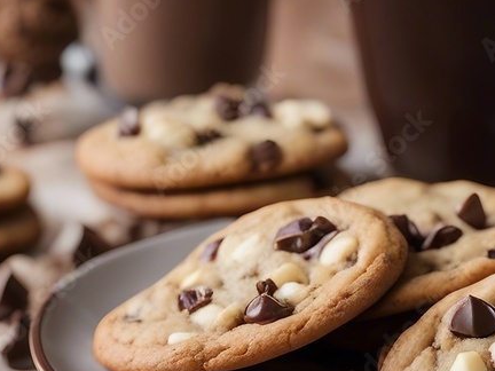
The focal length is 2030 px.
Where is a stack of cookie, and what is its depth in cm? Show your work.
Position in the image: (211, 154)
Edges: (80, 165), (344, 142)
Span in the image = sqrt((344 - 80)**2 + (165 - 142)**2) = 265 px
Actual span ~ 8.3 cm
Distance from the camera = focal length * actual span / span in the image = 2030 * 8.3 / 265 = 63.6 cm
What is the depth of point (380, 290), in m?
0.495
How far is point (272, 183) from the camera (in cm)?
63.6
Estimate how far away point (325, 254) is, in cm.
51.3
